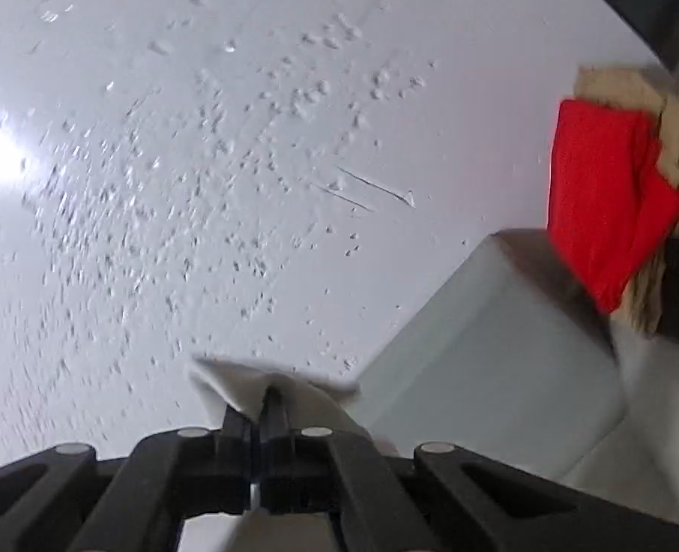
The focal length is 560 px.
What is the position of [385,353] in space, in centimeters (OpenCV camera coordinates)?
(6.5, 10.6, 76.3)

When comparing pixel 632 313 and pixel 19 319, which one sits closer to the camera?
pixel 632 313

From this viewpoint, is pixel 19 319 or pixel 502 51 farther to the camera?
pixel 19 319

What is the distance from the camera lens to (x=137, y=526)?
6.2 centimetres

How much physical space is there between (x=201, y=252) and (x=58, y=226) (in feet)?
0.754

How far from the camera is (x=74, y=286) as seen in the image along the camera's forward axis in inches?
31.12

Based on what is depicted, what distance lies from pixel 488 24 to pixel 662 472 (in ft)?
1.832

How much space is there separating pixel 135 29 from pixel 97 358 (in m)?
0.516

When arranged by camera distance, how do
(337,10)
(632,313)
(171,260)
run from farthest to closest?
(171,260) → (337,10) → (632,313)

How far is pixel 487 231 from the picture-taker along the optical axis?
0.731 metres

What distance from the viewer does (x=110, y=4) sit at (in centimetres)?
63.9

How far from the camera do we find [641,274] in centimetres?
49.4

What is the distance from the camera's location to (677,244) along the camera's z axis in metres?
0.455

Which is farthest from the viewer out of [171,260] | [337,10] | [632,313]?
[171,260]

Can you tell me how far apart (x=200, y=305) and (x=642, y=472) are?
0.631 meters

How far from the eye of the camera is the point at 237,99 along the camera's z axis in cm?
68.7

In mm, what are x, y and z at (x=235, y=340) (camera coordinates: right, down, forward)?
(-153, 97, 815)

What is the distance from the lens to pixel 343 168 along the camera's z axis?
2.348 ft

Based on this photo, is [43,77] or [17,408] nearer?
[43,77]

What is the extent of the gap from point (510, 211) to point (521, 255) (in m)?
0.065

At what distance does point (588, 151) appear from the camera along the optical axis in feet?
1.757

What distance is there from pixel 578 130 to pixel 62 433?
3.111 ft

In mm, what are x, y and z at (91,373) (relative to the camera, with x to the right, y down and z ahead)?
(-406, 163, 846)
